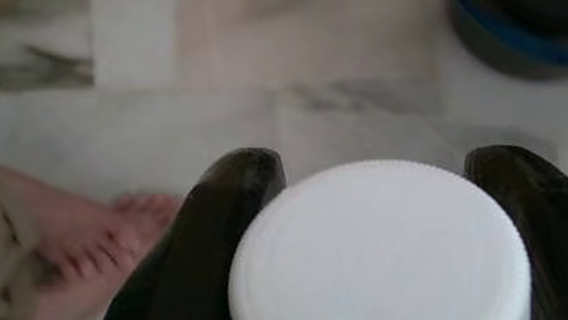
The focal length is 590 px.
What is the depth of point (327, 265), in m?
0.06
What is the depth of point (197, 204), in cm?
7.3
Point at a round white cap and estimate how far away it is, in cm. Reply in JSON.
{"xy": [379, 280], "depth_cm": 6.0}
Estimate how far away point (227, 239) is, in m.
0.07
